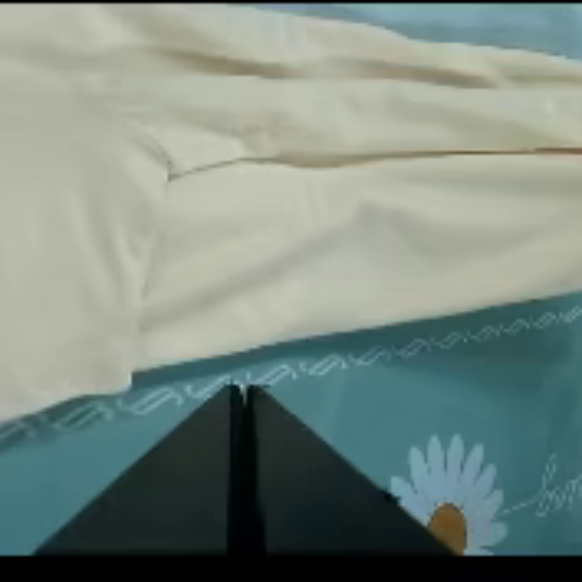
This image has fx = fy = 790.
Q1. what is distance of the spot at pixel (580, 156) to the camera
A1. Roughly 23.2 inches.

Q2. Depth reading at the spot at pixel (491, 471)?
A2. Roughly 19.8 inches.

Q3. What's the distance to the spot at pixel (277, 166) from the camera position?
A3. Roughly 15.6 inches.

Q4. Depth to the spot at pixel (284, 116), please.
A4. Roughly 15.8 inches.

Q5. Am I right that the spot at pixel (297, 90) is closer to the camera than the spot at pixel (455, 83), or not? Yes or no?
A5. Yes.

